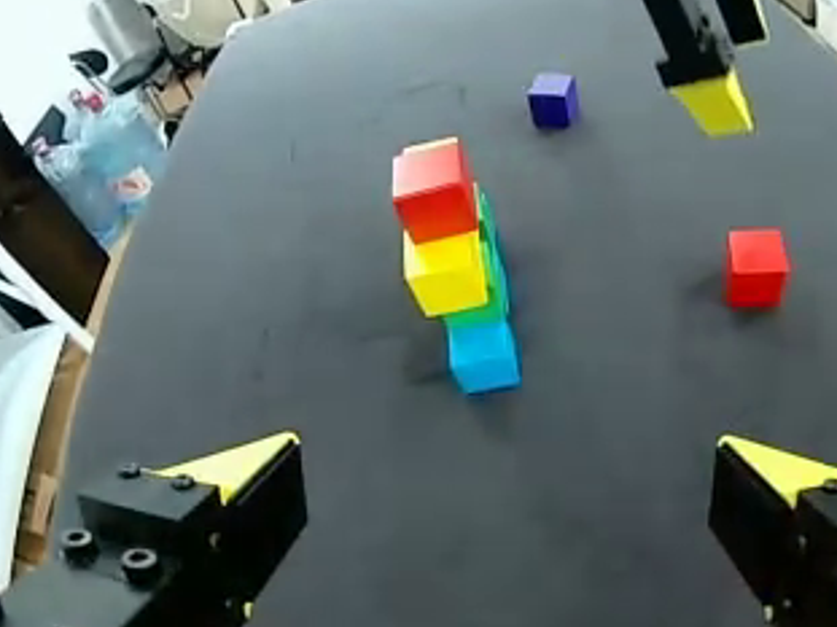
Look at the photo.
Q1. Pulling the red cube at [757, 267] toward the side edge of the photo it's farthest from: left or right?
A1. Left

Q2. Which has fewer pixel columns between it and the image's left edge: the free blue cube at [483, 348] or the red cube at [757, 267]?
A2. The free blue cube

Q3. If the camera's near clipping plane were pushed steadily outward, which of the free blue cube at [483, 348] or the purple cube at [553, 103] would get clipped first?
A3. The free blue cube

